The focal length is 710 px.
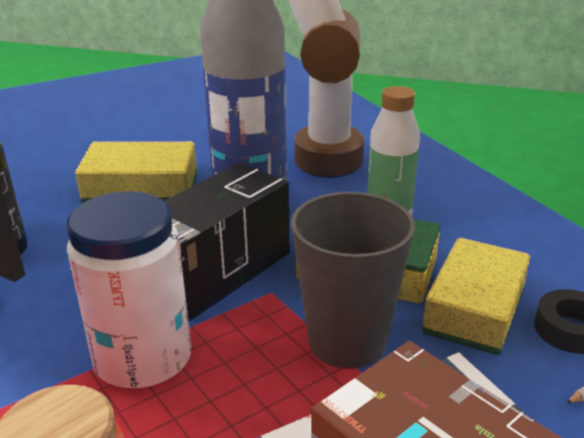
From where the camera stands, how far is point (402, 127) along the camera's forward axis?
651 millimetres

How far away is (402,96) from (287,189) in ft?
0.45

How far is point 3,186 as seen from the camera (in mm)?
629

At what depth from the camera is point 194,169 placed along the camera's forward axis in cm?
78.5

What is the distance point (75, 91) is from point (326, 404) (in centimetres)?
85.3

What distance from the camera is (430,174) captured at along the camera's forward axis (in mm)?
797

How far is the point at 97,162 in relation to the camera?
29.28 inches

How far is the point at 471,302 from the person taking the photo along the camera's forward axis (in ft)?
1.76

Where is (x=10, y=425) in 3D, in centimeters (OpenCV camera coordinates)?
(-13.4, 9.8, 33.5)

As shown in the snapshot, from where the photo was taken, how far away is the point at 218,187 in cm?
61.4

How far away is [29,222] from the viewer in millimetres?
715

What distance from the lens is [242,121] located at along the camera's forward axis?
652 millimetres

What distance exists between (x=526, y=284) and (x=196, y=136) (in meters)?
0.45

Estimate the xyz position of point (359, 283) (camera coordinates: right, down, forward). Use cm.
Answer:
(4.6, 4.3, 47.3)

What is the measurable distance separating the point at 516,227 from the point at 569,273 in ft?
0.28

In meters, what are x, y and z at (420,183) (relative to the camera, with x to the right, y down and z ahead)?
(0.142, -0.040, 0.779)

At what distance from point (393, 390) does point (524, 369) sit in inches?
11.40
